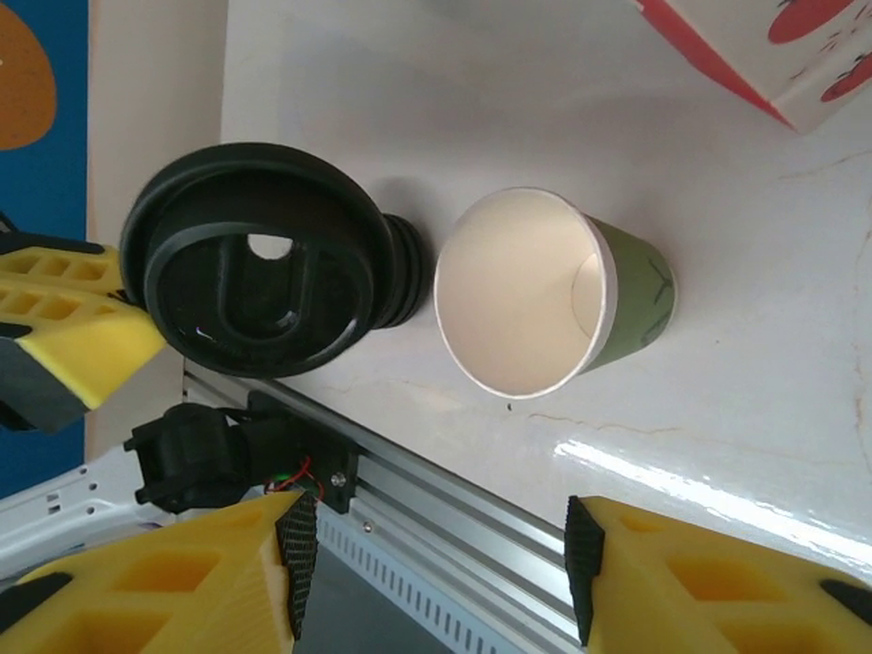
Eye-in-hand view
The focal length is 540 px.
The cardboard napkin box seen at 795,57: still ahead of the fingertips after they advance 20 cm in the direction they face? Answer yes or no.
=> no
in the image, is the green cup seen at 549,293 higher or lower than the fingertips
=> In the image, the green cup seen at 549,293 appears higher than the fingertips.
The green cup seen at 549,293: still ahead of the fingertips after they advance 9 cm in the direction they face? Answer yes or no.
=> yes
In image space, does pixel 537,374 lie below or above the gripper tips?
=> Pixel 537,374 appears above the gripper tips in the image.
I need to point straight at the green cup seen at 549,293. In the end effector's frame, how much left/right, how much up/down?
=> The alignment correction needed for the green cup seen at 549,293 in the gripper frame is 0.064 m right and 0.049 m down.
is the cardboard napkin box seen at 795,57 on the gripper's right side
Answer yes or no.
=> yes
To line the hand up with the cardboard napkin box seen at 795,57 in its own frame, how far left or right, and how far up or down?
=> The sideways and vertical offset from the gripper's axis to the cardboard napkin box seen at 795,57 is 0.117 m right and 0.073 m up.
